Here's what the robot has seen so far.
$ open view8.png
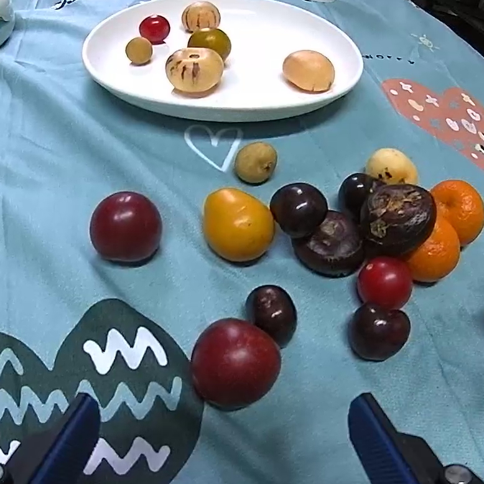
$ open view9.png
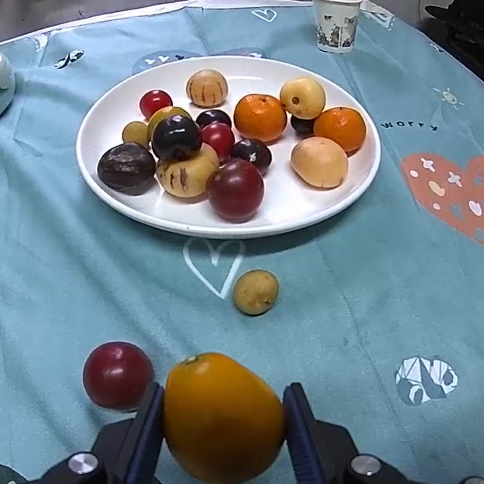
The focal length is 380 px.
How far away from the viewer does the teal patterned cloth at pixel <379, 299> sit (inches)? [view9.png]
About 9.7 in
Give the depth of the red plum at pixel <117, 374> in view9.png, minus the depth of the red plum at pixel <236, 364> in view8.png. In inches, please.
1.2 in
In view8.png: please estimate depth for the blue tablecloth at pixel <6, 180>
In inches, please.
About 9.0 in
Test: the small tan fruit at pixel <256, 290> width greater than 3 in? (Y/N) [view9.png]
N
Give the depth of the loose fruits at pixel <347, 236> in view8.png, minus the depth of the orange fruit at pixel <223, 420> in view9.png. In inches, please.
4.1 in
